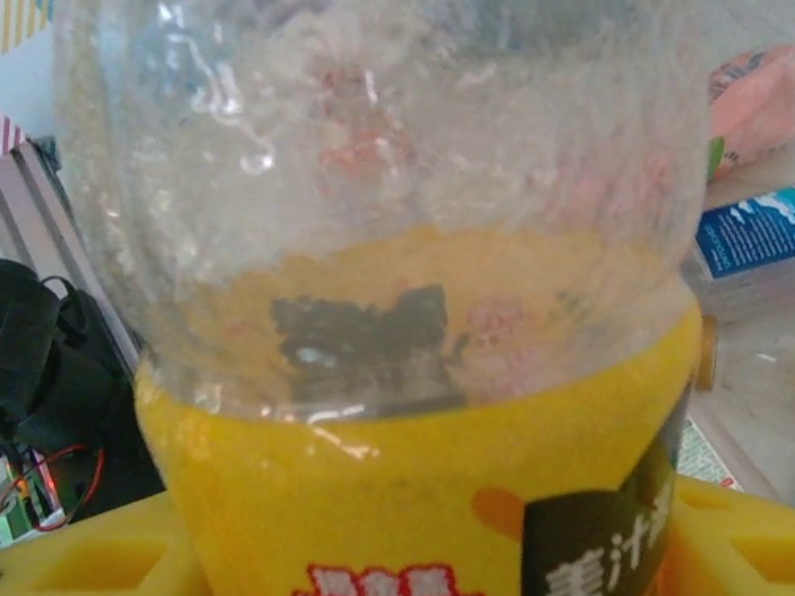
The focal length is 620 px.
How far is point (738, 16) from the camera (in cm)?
47.3
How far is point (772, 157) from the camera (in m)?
0.405
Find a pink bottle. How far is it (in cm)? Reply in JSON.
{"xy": [767, 92], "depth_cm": 35.5}
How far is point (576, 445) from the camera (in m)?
0.049
